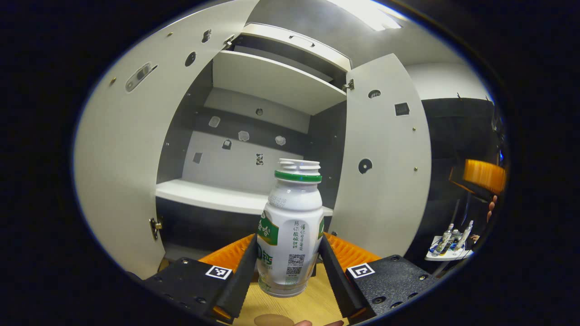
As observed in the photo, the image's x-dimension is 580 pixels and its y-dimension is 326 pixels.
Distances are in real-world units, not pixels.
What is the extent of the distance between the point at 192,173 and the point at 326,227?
51.6 centimetres

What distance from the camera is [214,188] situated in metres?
0.42

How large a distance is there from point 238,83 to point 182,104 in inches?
11.24

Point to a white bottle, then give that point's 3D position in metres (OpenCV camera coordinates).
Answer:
(292, 226), at (0.002, 0.048, 0.092)

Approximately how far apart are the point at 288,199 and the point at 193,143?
0.52 m

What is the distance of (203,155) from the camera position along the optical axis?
1.571 feet

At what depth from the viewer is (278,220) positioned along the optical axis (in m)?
0.09

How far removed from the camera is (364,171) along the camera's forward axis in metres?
0.33

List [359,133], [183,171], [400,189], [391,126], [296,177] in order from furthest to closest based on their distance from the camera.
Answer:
1. [183,171]
2. [359,133]
3. [391,126]
4. [400,189]
5. [296,177]

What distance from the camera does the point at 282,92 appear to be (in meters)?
0.49

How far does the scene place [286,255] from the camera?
0.09 m

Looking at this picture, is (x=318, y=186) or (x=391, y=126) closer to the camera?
(x=391, y=126)

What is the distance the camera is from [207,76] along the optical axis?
13.13 inches

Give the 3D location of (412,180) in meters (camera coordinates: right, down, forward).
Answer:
(0.245, 0.035, 0.210)

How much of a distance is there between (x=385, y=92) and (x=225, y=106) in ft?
1.86

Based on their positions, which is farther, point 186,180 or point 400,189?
point 186,180

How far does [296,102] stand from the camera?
555 millimetres

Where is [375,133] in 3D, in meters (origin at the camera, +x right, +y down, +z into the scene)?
(0.220, -0.091, 0.315)
